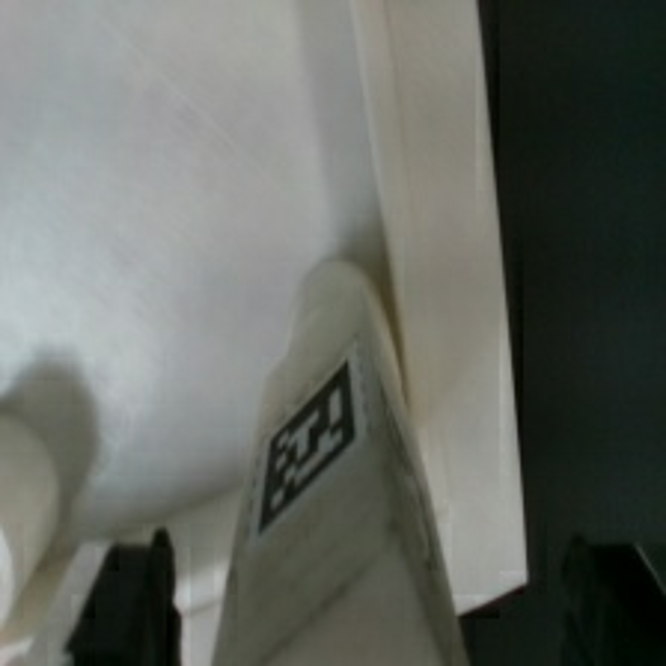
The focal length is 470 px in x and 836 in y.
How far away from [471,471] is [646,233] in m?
0.075

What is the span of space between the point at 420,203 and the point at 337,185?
0.034m

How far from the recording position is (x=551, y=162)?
14.7 centimetres

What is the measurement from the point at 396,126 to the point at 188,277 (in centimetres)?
7.3

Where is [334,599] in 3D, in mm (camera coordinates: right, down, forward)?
(0, 21, 63)

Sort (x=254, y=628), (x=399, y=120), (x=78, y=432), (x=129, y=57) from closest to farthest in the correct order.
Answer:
(x=254, y=628)
(x=399, y=120)
(x=129, y=57)
(x=78, y=432)

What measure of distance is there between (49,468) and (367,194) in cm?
11.8

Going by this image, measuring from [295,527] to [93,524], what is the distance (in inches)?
4.63

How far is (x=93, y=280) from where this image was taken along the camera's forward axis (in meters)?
0.150

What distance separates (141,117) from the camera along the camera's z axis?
0.463ft

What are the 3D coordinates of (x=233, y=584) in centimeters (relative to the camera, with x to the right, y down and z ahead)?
(-1.8, 2.5, 8.1)

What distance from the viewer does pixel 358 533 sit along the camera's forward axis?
6.7 cm

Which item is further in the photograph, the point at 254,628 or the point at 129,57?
the point at 129,57

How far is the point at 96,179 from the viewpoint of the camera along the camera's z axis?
0.144 meters

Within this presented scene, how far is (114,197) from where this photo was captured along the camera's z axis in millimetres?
145

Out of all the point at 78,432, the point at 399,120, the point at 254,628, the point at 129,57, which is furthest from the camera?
the point at 78,432

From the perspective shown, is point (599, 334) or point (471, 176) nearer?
point (471, 176)

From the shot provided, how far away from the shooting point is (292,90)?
0.141m

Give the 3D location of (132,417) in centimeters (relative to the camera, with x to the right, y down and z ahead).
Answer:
(-6.9, 1.7, 15.8)

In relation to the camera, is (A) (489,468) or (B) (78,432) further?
(B) (78,432)

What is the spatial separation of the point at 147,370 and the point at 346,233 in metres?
0.070

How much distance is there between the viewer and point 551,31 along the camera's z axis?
14.0cm

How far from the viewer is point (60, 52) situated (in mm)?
137
